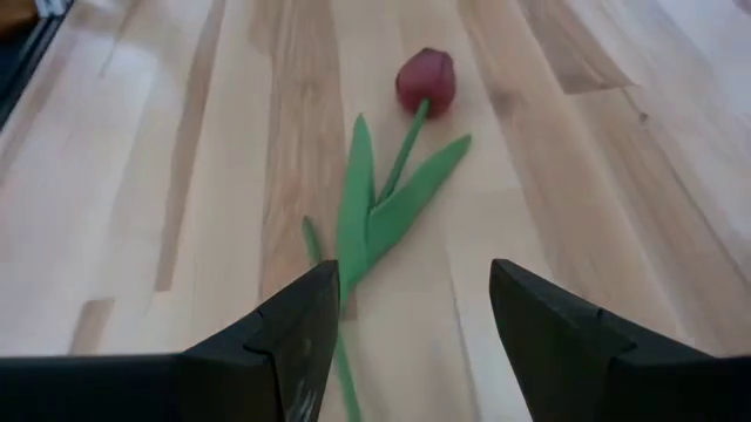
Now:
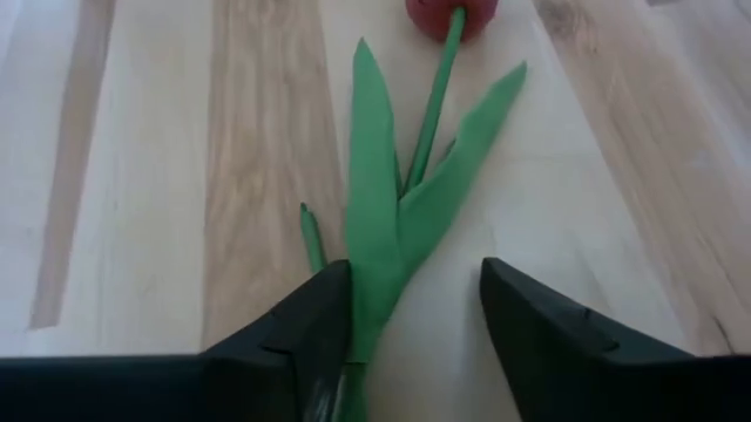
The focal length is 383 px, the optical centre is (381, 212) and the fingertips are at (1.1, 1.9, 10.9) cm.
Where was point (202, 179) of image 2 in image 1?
[261, 203]
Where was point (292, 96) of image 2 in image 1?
[320, 153]
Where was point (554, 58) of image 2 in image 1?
[497, 129]
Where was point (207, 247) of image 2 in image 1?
[262, 247]
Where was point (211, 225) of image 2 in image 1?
[266, 232]
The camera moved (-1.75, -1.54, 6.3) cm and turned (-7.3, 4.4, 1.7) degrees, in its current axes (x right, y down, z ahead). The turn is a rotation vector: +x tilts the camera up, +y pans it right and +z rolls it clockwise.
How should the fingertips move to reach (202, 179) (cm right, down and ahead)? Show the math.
Match in image 1: (261, 203)
Lens distortion: small, but the shift is too small to rely on once the turn is undone
Depth ~ 12.6 cm
Right of the camera = (x - centre x) * depth / focal length = (202 - 381) * 12.6 / 383 = -5.9 cm
Down from the camera = (y - centre y) * depth / focal length = (179 - 212) * 12.6 / 383 = -1.1 cm
Offset = (right, down, depth) - fingertips = (-5.9, -1.1, 12.6) - (1.1, 1.9, 10.9) = (-7.0, -3.0, 1.7) cm
Between the fingers? no
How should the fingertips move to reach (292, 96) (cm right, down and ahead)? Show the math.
Match in image 1: (320, 153)
Lens distortion: small
With the camera's turn undone = (320, 153) rotated by (7.3, -4.4, -1.7) degrees = (285, 103)
Shift in x = 285 - 292 = -7 px, too small to triangulate
Depth ~ 13.4 cm
Right of the camera = (x - centre x) * depth / focal length = (292 - 381) * 13.4 / 383 = -3.1 cm
Down from the camera = (y - centre y) * depth / focal length = (96 - 212) * 13.4 / 383 = -4.1 cm
Offset = (right, down, depth) - fingertips = (-3.1, -4.1, 13.4) - (1.1, 1.9, 10.9) = (-4.2, -6.0, 2.5) cm
Between the fingers? no
